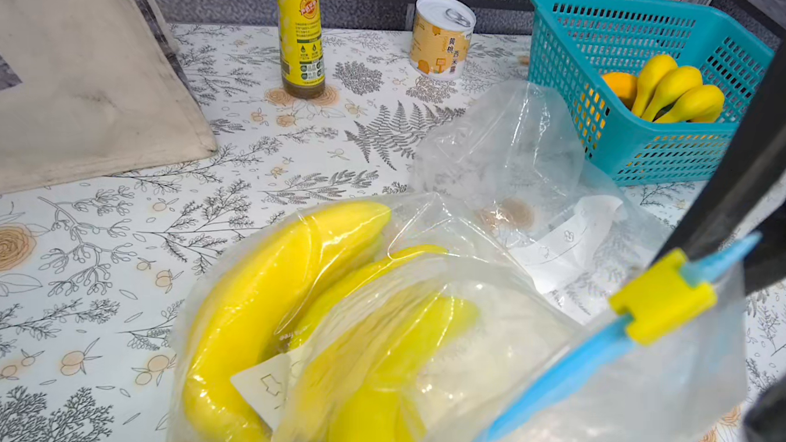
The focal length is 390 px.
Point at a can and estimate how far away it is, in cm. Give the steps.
Pixel: (444, 17)
Edges: (413, 30), (469, 44)
Span in the image = sqrt((469 - 413)^2 + (44 - 30)^2) = 58 px
Actual span: about 7.0 cm
Distance from the camera = focal length * actual span / span in the image = 390 * 7.0 / 58 = 47.1 cm
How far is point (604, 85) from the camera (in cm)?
37.3
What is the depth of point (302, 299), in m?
0.209
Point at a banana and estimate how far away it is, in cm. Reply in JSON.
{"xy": [305, 257], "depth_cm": 21.1}
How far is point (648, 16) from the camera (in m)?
0.548
